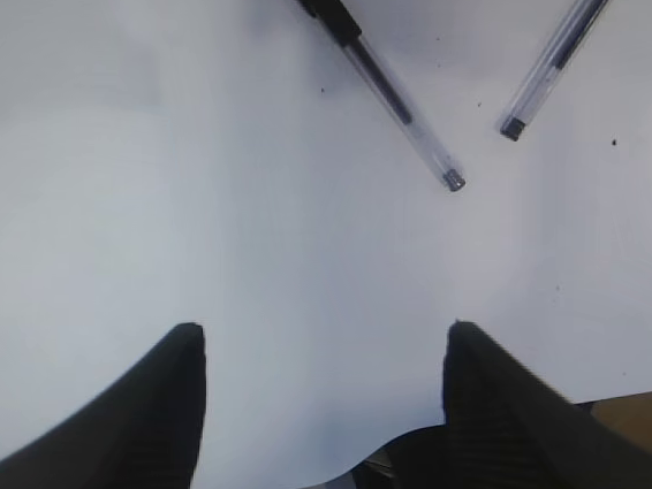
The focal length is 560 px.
Depth difference? the surface at (x=518, y=269) vs. the surface at (x=213, y=41). Report lengths in meters. Round it.
0.06
Depth ordering question: the surface at (x=642, y=384) in front of the surface at (x=249, y=60) relative to the camera? Reply YES or NO.
NO.
what is distance between the surface at (x=518, y=269) and the surface at (x=476, y=94)
Report lengths in meters. Round it.
0.09
Need depth of the surface at (x=389, y=247) from the camera. Report lengths in meters. Round it.
0.27
Distance of the surface at (x=476, y=94) from the lens? Report lengths in meters. Round it.
0.25
What's the distance to the surface at (x=485, y=241) from the camera position? Report lengths in meters. Round it.
0.28
How far is the surface at (x=389, y=247) to the surface at (x=249, y=60)? Report lengths in meters. Round it.
0.11
